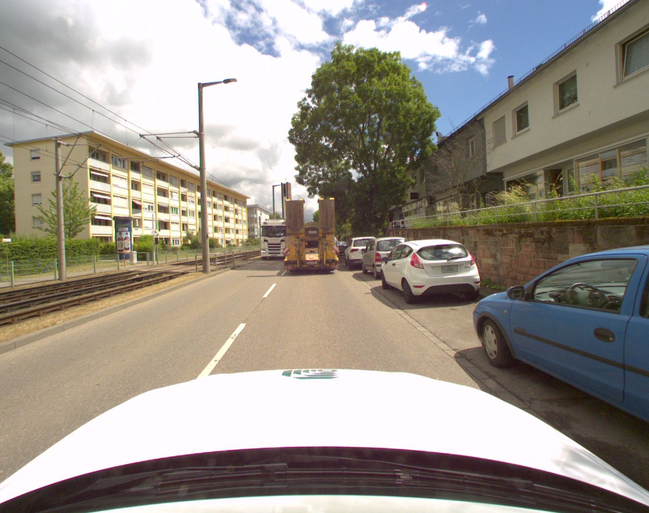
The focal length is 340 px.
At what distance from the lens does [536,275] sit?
11.7 ft

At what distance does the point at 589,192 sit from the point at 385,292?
5.34 m

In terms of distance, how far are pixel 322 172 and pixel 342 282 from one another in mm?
23043

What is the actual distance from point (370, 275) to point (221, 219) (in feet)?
228

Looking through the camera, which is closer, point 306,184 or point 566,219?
point 566,219

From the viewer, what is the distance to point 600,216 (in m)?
6.26

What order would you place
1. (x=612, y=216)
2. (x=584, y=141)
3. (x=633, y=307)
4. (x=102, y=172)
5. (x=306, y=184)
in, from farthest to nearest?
(x=102, y=172)
(x=306, y=184)
(x=584, y=141)
(x=612, y=216)
(x=633, y=307)

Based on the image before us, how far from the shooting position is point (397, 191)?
967 inches

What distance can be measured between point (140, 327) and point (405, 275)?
18.9ft

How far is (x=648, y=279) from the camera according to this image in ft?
8.36

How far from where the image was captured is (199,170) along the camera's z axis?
54.3 feet

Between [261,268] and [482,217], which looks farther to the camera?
[261,268]

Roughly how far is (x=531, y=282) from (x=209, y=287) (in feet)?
33.5

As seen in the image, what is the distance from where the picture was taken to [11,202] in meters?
42.3

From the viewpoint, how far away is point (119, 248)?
95.6ft

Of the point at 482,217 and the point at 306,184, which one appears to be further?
the point at 306,184

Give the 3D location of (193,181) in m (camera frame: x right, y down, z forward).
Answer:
(-25.30, -14.25, 63.21)

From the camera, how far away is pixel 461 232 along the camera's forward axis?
1075 centimetres

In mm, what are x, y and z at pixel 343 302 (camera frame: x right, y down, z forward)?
(443, 1131, 8620)

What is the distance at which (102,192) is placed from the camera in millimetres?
39691

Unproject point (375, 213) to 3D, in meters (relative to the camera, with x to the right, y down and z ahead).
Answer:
(3.90, -3.34, 26.65)

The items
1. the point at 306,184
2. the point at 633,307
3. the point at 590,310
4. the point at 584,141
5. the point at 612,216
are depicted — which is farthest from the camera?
the point at 306,184

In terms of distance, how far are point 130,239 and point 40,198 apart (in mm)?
18069
